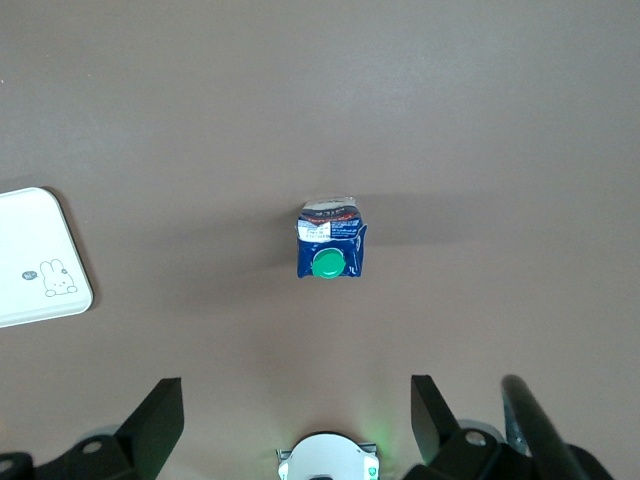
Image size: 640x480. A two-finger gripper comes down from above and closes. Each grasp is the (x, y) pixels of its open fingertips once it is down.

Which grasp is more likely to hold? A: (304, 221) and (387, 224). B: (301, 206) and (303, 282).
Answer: B

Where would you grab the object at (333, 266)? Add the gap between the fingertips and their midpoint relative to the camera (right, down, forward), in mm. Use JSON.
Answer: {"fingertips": [[289, 244], [372, 246]], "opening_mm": 90, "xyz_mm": [9, 4, 425]}

